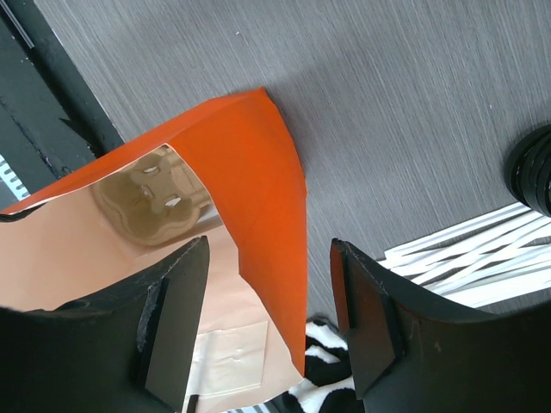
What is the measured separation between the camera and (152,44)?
346mm

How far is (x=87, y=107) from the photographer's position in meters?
0.387

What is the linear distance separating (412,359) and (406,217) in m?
0.349

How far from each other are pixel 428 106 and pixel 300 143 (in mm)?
137

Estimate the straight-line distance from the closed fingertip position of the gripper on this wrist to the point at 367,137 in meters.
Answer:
0.252

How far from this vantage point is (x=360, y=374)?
104 millimetres

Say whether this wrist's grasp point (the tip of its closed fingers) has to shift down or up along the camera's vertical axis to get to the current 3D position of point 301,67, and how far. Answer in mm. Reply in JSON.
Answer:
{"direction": "up", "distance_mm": 159}

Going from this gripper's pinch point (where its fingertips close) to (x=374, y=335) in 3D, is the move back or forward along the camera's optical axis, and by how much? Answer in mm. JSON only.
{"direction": "back", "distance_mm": 60}

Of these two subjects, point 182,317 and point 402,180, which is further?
point 402,180

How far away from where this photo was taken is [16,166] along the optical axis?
1.325 ft

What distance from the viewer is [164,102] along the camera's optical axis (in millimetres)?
366

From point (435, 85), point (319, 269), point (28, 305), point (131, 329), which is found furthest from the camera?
point (319, 269)

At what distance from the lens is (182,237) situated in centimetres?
39.9

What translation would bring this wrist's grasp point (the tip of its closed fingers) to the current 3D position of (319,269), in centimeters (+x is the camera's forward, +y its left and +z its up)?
(27.6, -5.7, -6.2)

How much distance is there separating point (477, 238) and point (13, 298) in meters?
0.445

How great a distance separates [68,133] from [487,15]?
45.4 centimetres

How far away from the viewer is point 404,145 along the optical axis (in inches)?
14.24

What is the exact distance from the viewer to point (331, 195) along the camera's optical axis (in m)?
0.389

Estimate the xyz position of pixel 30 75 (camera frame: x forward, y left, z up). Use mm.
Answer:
(366, 270, 144)

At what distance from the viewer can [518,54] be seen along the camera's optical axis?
0.322 meters

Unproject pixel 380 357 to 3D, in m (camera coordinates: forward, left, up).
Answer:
(0.084, -0.026, -0.038)

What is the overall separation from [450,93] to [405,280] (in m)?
0.310

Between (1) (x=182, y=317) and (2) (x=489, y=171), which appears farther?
(2) (x=489, y=171)

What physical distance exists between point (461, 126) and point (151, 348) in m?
0.369

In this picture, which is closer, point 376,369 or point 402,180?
point 376,369

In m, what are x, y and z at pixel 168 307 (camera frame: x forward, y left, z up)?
(0.094, 0.030, -0.028)

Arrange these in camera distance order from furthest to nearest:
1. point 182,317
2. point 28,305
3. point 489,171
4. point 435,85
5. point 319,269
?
point 319,269
point 489,171
point 435,85
point 28,305
point 182,317
